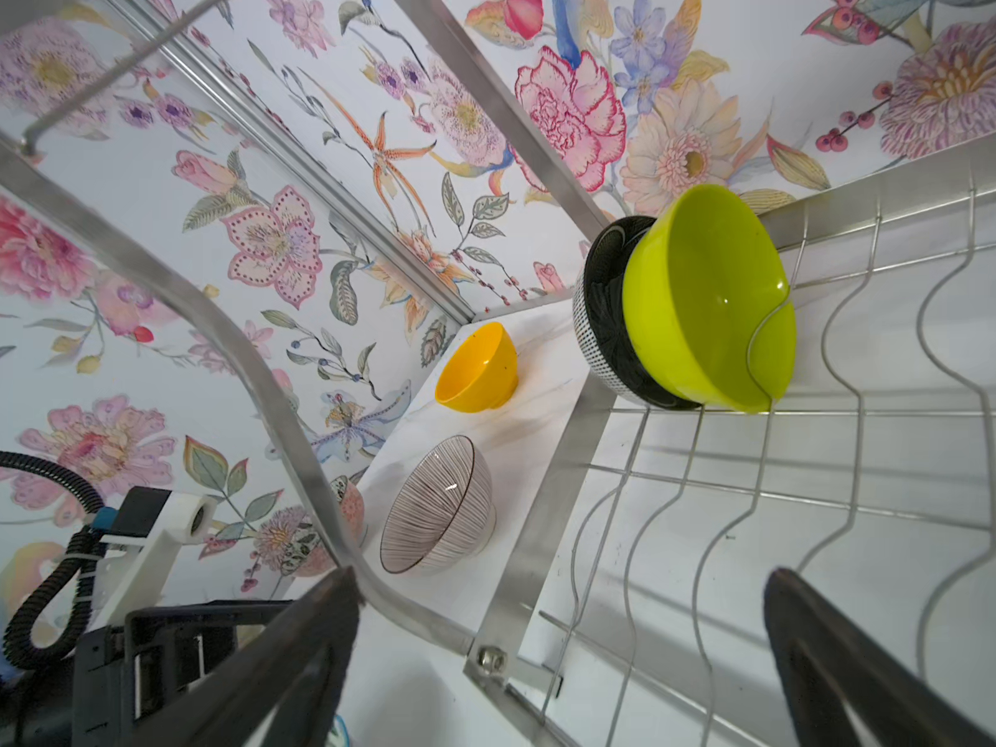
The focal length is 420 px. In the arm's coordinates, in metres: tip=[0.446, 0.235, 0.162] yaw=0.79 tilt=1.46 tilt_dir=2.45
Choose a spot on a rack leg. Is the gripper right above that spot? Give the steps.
Rack leg: pixel (264, 388)
Where the gripper would land: below the image
Offset right in the image: about -0.096 m
Offset up in the image: about 0.082 m
Image right, in the arm's axes = (cos(yaw), sin(yaw)) = (cos(0.79), sin(0.79)) = (0.704, 0.710)
Image up, in the arm's axes = (-sin(yaw), cos(yaw)) = (-0.710, 0.704)
Move = offset right * image right + offset up * image up = -0.096 * (0.704, 0.710) + 0.082 * (-0.710, 0.704) = (-0.126, -0.010) m
Target = tip + move = (0.446, 0.235) + (-0.126, -0.010) = (0.320, 0.225) m
Distance to move = sqrt((-0.126)^2 + (-0.010)^2) = 0.126 m
Lined up (within 0.02 m)? 0.126 >= 0.02, so no
